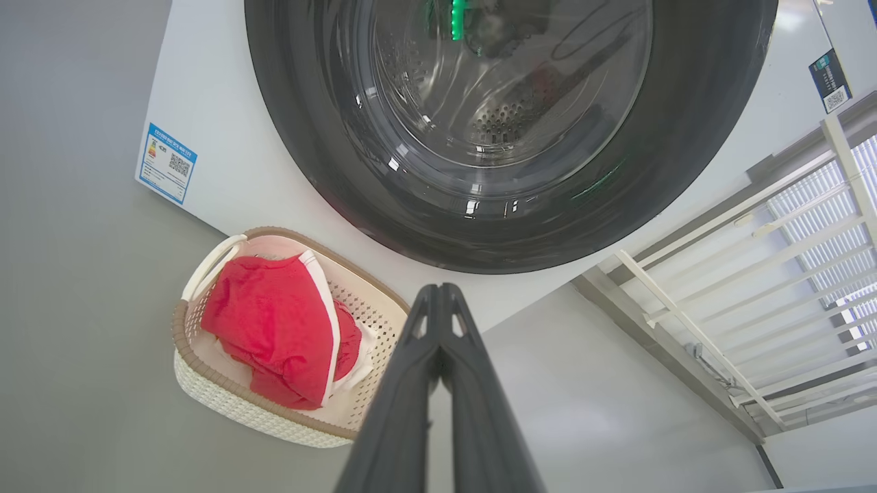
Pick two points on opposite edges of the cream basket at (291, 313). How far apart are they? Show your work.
Real span ≈ 23.9 cm
Opposite edges: (244, 424), (320, 246)
Span in the image = √((320 − 244)² + (424 − 246)²) = 194 px
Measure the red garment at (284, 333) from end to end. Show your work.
Real span ≈ 19.5 cm
Opposite edges: (223, 269), (330, 382)
Span in the image = √((330 − 223)² + (382 − 269)²) = 156 px
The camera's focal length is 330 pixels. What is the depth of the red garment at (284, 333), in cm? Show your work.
Depth = focal length × real span ÷ span in the image = 330 × 19.5 ÷ 156 = 41.2 cm
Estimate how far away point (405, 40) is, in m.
0.37
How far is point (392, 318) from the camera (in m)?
0.53
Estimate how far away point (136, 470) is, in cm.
32.5
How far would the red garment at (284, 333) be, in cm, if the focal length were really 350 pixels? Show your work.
Depth = focal length × real span ÷ span in the image = 350 × 19.5 ÷ 156 = 43.8 cm
